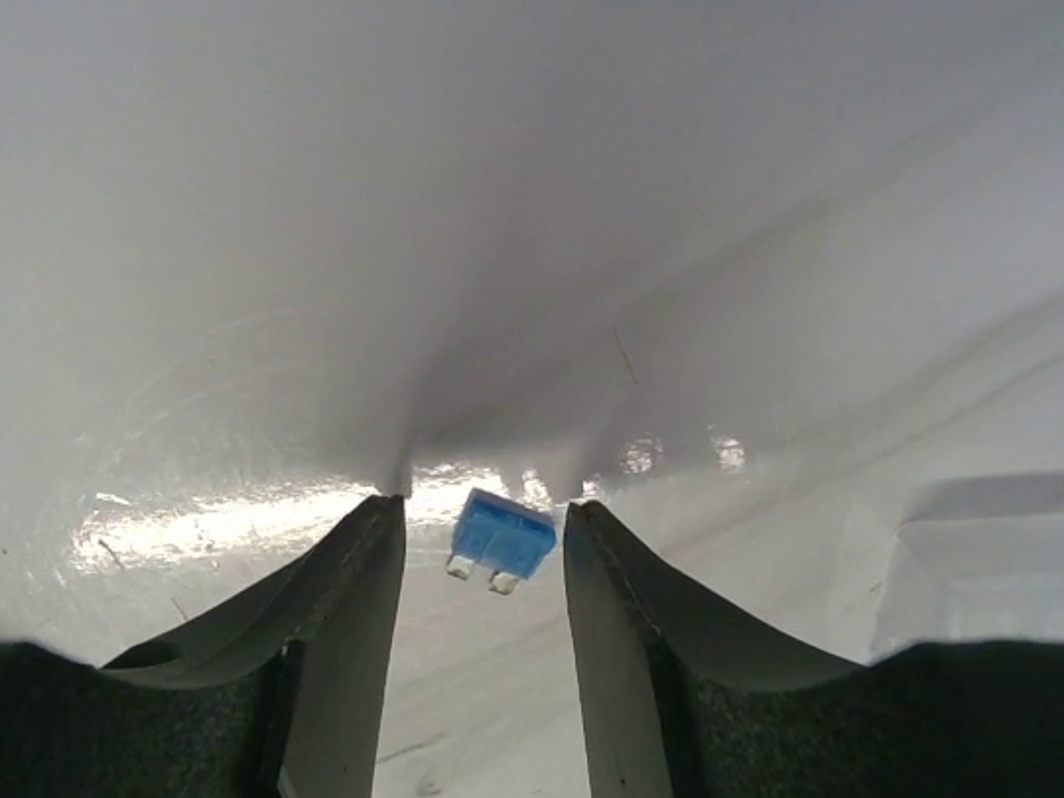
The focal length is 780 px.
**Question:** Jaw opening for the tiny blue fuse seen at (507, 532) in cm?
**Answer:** 2.0

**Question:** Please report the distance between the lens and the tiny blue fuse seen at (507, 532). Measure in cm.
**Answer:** 16.0

